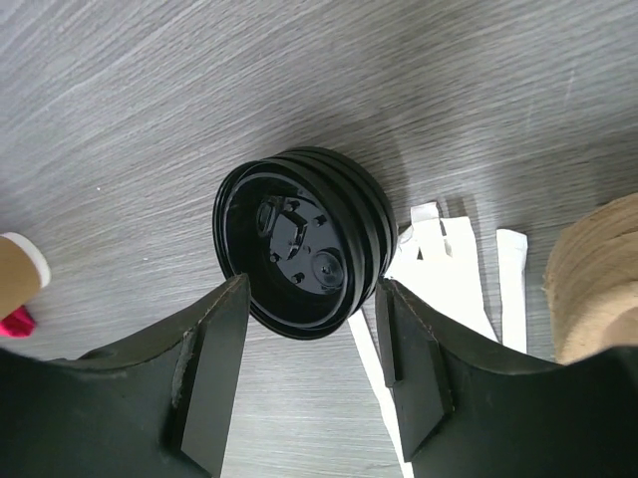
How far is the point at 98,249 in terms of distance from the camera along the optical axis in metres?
0.332

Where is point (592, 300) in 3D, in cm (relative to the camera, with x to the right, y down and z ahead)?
(7.8, 1.8, 11.1)

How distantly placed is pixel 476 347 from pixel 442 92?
0.138m

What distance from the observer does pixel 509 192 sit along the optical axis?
0.621ft

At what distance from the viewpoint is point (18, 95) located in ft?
0.936

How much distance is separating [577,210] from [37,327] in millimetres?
524

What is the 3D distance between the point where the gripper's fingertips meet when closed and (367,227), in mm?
39

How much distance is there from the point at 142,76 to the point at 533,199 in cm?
23.3

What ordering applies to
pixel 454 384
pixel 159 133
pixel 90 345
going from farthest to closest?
pixel 90 345, pixel 159 133, pixel 454 384

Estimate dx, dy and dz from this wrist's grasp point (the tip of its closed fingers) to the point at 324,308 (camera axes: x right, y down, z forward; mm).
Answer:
(5, 16, 43)

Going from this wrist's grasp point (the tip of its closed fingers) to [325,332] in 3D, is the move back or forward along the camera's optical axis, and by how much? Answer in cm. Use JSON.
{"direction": "forward", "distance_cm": 3.8}

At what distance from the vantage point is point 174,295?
1.054 ft

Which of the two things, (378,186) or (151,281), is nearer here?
(378,186)

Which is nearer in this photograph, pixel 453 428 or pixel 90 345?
pixel 453 428

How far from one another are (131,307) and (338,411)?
0.206 m

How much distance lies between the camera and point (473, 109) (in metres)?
0.179

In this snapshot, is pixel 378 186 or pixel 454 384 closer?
pixel 454 384

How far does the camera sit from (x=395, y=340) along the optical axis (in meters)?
0.115

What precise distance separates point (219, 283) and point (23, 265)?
20.4 cm

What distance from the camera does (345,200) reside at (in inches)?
6.68

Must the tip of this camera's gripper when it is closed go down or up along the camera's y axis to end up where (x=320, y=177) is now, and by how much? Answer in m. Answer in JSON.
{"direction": "up", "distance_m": 0.045}

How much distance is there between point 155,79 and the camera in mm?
235

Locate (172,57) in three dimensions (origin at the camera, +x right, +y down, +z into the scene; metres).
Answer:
(-0.086, -0.105, 0.224)

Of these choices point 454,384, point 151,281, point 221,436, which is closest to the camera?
point 454,384

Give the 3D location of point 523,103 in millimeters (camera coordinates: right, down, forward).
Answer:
(90, -60, 171)

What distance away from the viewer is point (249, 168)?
184 mm

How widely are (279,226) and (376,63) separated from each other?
9.2cm
